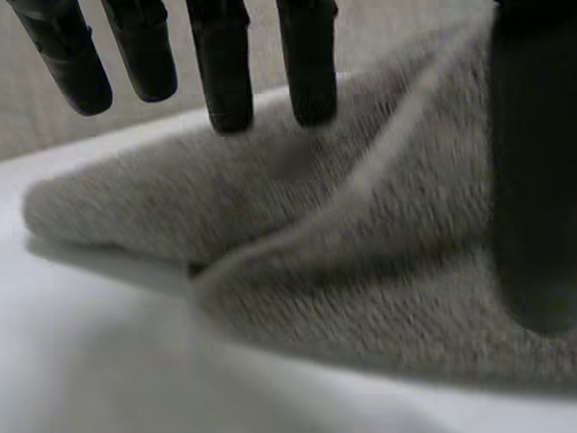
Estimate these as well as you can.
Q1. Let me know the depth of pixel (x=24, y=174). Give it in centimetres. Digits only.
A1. 50.5

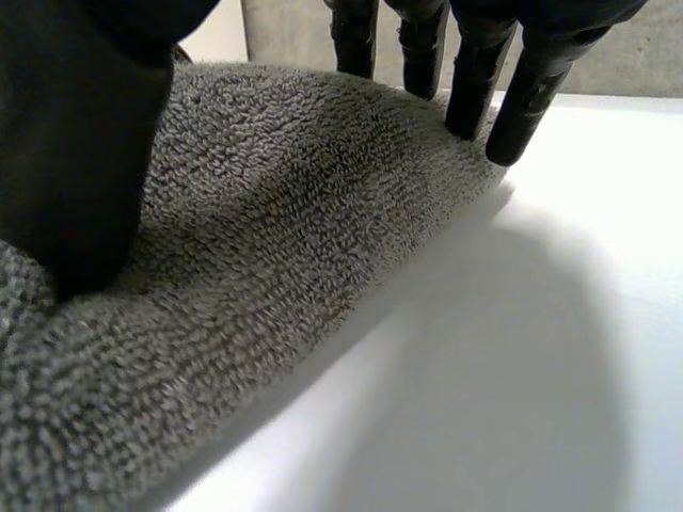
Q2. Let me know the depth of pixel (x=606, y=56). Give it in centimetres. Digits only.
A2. 53.8

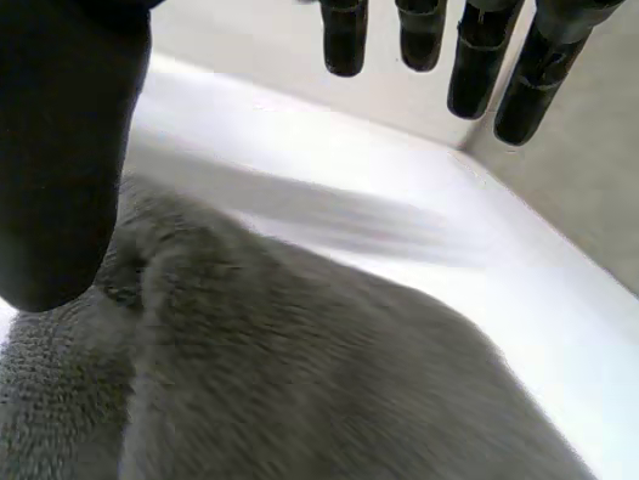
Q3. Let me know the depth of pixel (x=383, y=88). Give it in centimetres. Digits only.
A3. 77.8

